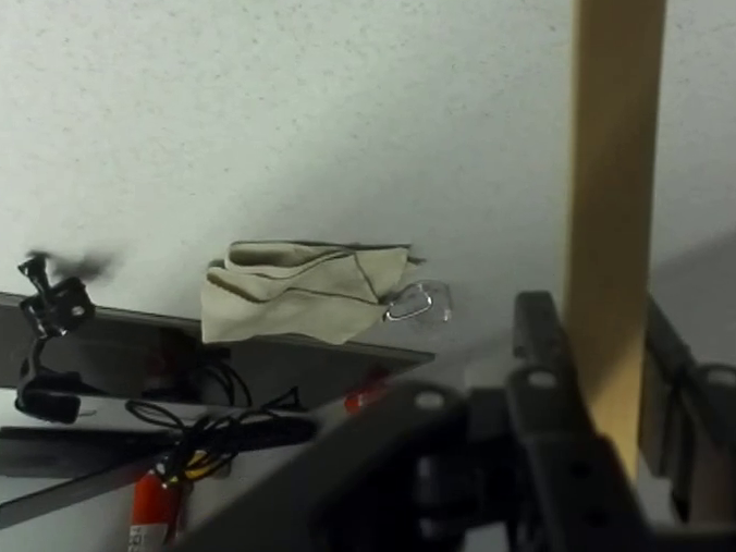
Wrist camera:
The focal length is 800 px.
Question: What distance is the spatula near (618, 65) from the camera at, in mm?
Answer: I'd say 120 mm.

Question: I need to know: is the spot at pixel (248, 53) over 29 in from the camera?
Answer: No.

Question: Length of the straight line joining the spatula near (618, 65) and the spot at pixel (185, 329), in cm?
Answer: 65.9 cm

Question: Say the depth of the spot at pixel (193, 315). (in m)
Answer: Roughly 0.719 m from the viewpoint.

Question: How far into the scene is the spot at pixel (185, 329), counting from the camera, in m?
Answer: About 0.742 m.

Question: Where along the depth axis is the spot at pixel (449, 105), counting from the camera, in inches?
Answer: Roughly 16.7 in from the viewpoint.

